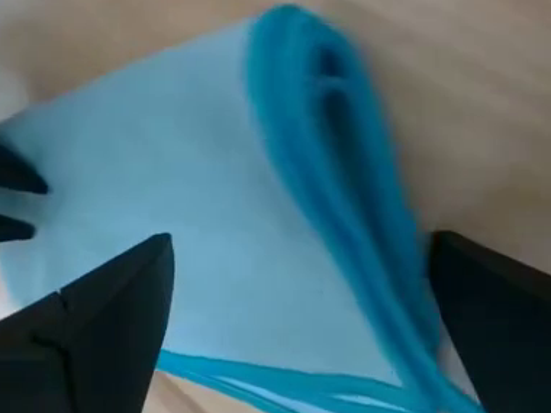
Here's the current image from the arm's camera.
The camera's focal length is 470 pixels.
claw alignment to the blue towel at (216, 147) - 2.0 cm to the left, 1.9 cm up
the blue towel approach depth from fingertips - 2.0 cm
